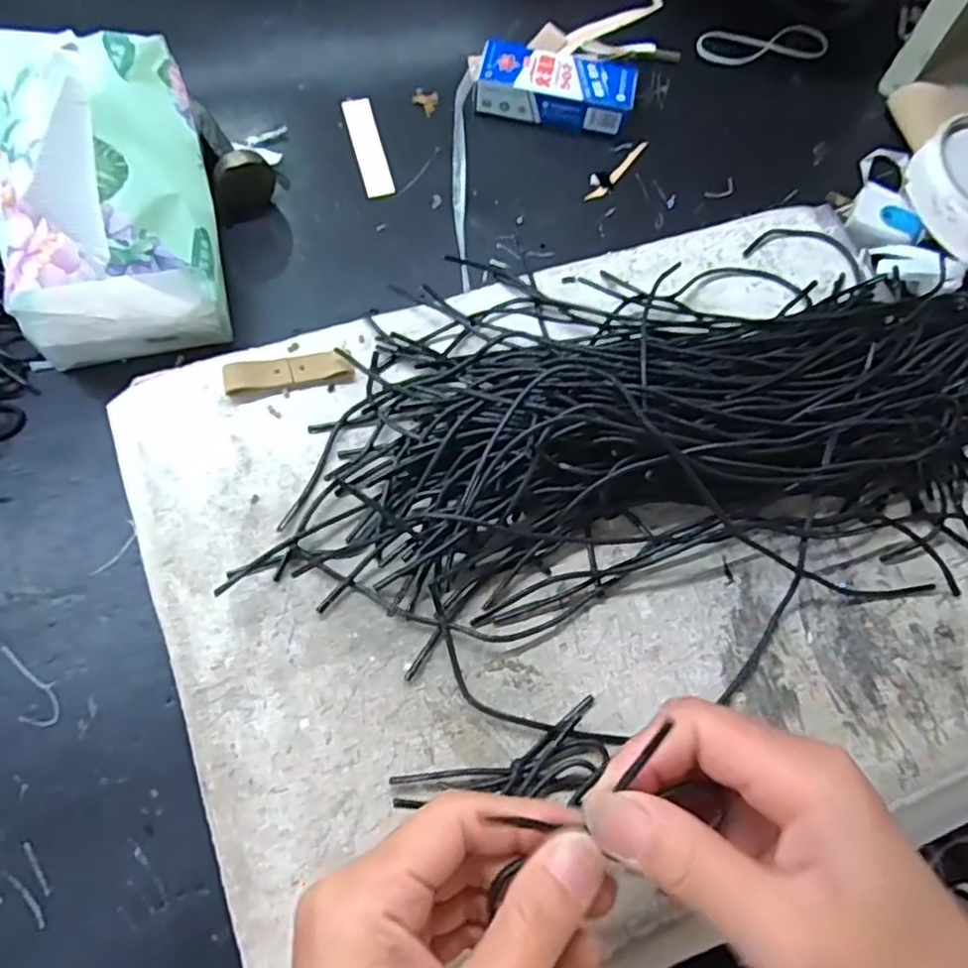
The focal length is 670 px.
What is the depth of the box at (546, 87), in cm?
45.6
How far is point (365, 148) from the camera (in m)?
0.435
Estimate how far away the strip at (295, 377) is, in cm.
32.6
